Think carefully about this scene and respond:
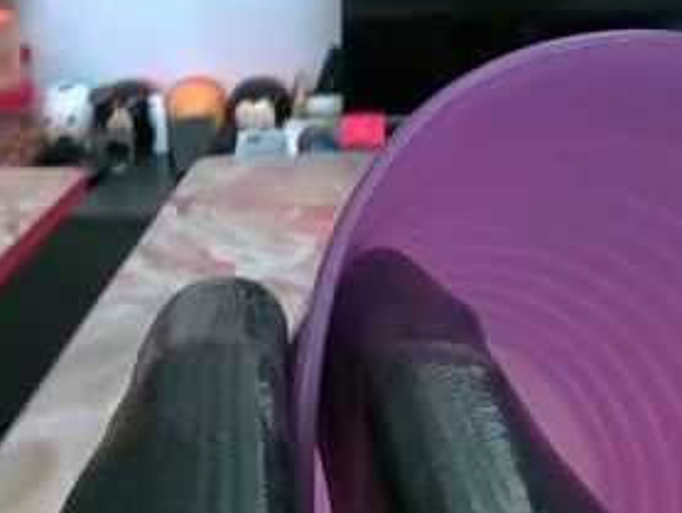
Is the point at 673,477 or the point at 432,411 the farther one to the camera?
the point at 673,477

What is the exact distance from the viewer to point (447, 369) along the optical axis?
2.88 inches

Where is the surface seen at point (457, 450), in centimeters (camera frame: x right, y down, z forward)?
(0.7, 1.3, 6.6)

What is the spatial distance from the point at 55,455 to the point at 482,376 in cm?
44.0

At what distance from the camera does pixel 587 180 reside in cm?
12.8

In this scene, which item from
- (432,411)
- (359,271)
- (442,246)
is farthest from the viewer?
(442,246)

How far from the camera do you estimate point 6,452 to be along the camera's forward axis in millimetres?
482

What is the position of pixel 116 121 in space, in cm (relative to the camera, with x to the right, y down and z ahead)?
(-36.3, -21.7, 158.4)

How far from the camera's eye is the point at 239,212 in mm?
843

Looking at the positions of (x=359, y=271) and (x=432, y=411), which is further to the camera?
(x=359, y=271)

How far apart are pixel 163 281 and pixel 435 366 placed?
64.2cm

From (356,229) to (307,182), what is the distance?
821 millimetres

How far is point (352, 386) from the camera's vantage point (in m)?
0.080

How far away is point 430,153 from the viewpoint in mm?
109

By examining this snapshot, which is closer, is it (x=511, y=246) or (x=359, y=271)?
(x=359, y=271)

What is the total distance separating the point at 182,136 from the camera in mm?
1536

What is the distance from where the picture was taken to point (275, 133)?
1.434 meters

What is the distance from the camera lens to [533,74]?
0.105m

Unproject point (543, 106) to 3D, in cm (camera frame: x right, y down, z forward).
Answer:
(2.2, -1.6, 11.3)

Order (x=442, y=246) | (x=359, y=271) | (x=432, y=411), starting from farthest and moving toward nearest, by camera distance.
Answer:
(x=442, y=246)
(x=359, y=271)
(x=432, y=411)

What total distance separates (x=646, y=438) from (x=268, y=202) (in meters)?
0.729

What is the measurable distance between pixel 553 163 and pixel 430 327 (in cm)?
5.1

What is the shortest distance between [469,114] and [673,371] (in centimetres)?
5.5
